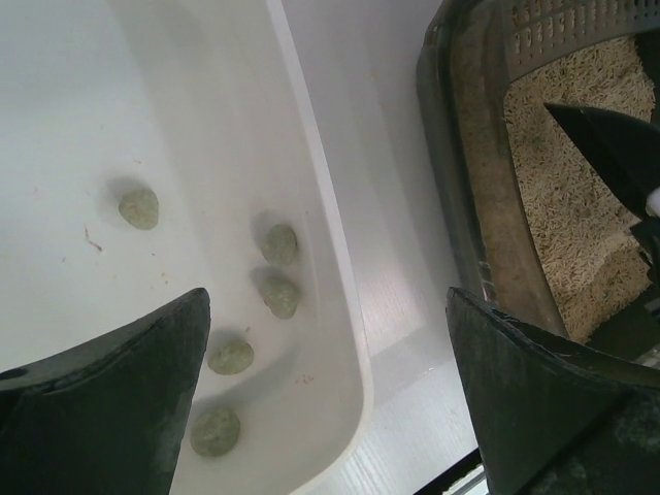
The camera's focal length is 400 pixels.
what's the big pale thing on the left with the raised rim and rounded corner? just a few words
a white tray
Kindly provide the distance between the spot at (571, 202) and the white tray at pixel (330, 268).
Roughly 253 mm
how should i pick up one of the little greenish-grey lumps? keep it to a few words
pinch gently, it might crumble
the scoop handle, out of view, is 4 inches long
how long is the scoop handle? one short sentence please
the scoop handle is 4 inches long.
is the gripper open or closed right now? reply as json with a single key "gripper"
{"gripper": "open"}
